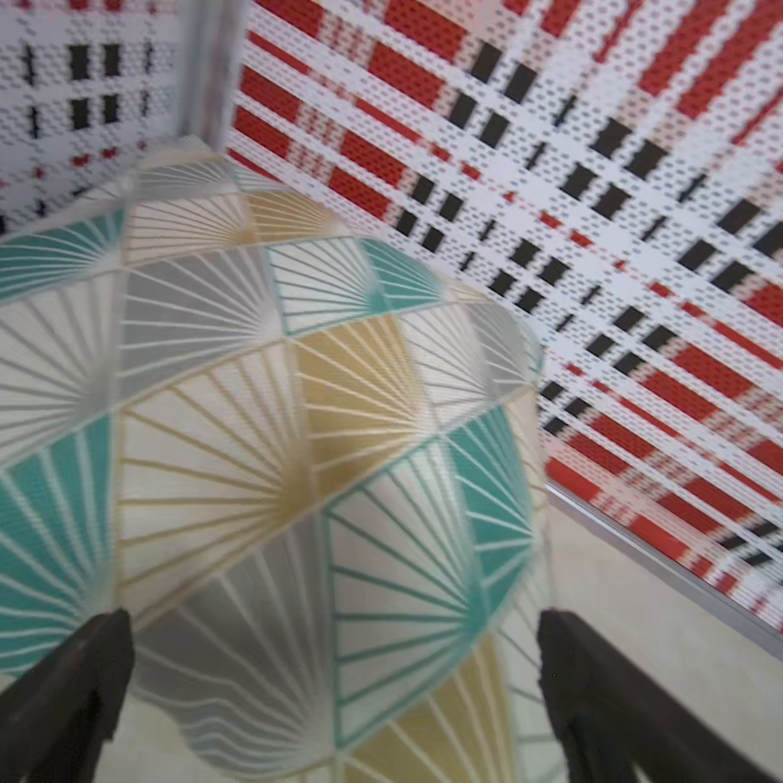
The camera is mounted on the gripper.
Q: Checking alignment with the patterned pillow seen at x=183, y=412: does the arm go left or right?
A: left
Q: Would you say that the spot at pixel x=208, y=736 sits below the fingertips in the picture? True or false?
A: true
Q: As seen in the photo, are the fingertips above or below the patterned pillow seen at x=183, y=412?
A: below
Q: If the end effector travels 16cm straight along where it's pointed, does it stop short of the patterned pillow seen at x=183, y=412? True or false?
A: false
